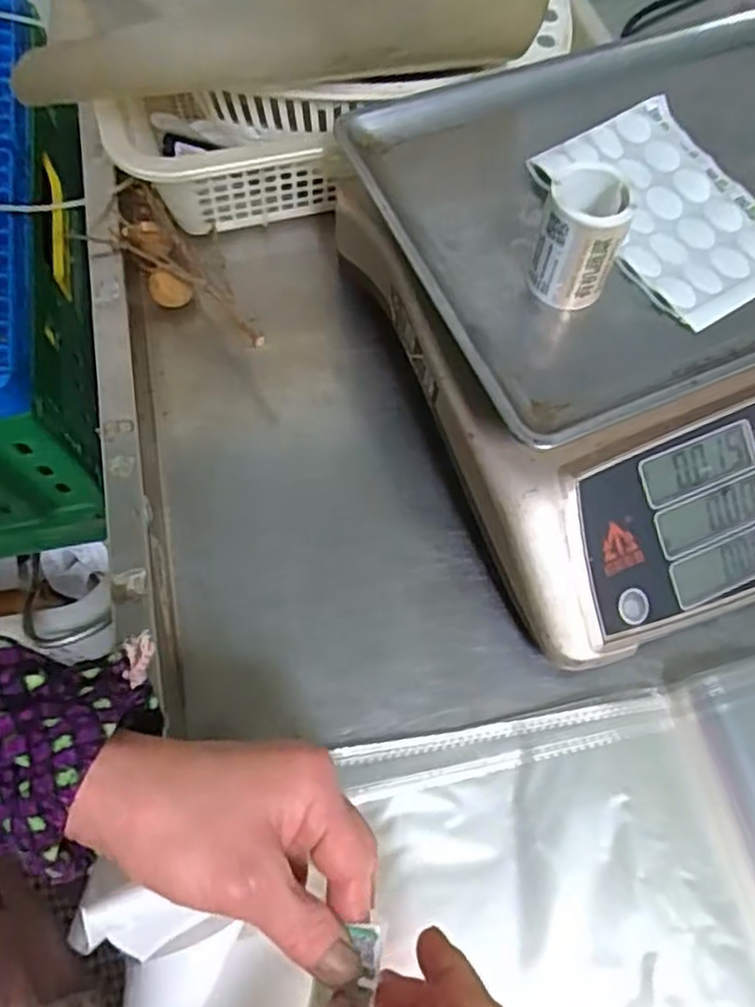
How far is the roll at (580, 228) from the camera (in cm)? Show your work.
Opposite edges: (598, 163), (565, 312)
True span ≈ 8.0 cm
Span in pixels = √((598 - 565)² + (312 - 163)²) = 153 px
Focal length ≈ 730 px
Depth = focal length × true span / span in pixels = 730 × 8.0 / 153 = 38.2 cm
